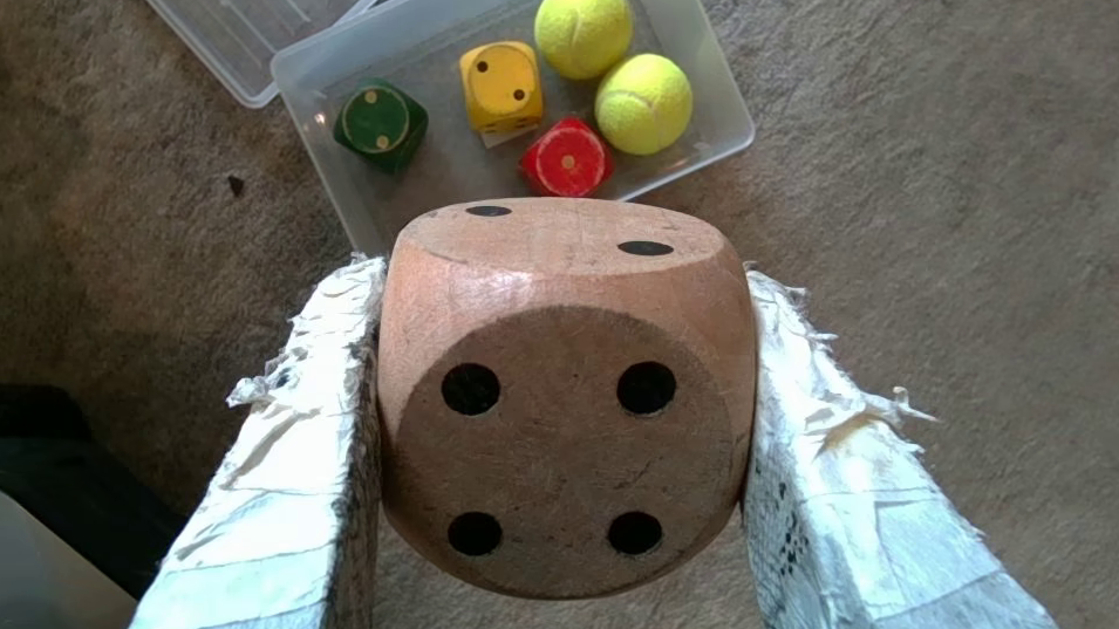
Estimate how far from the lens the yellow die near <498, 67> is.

Around 502 mm.

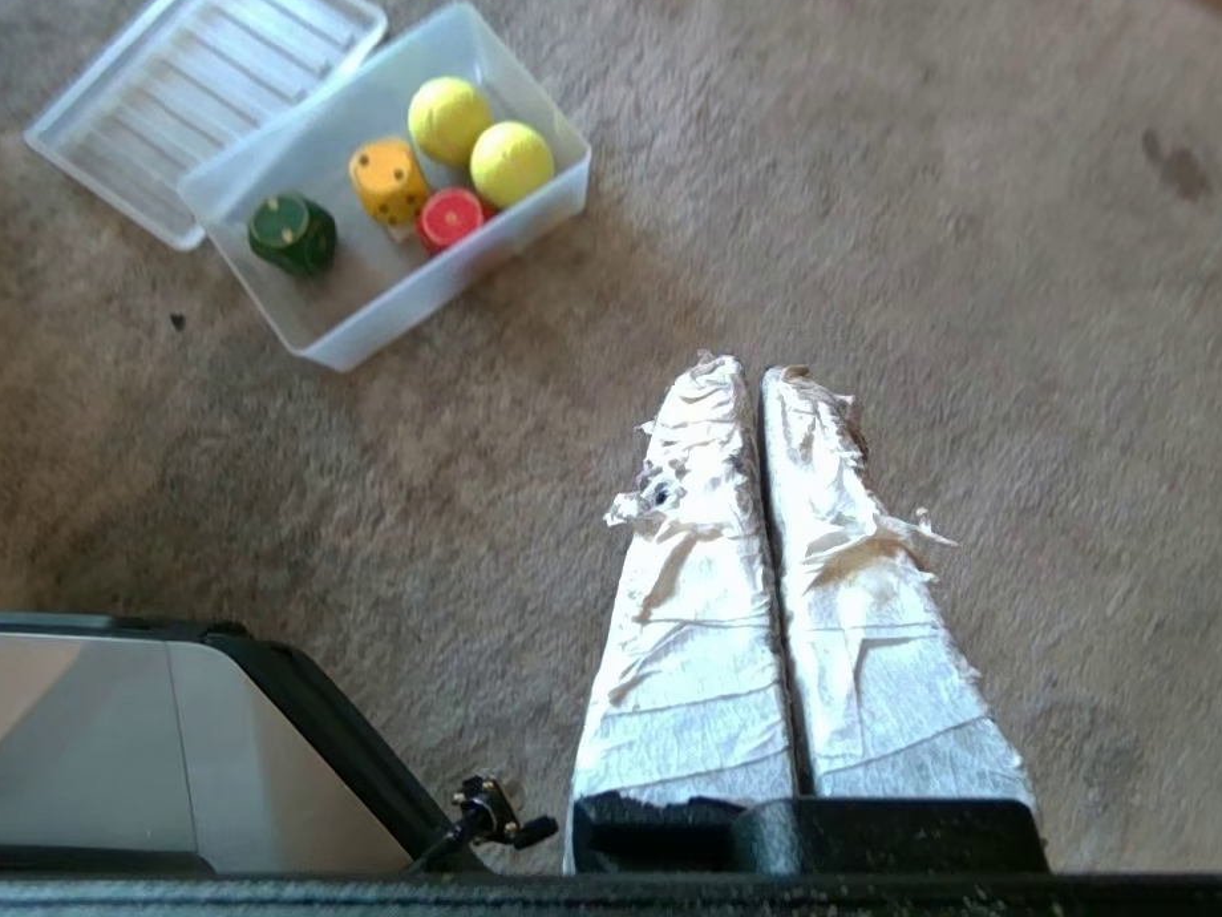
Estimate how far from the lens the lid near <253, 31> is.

Around 753 mm.

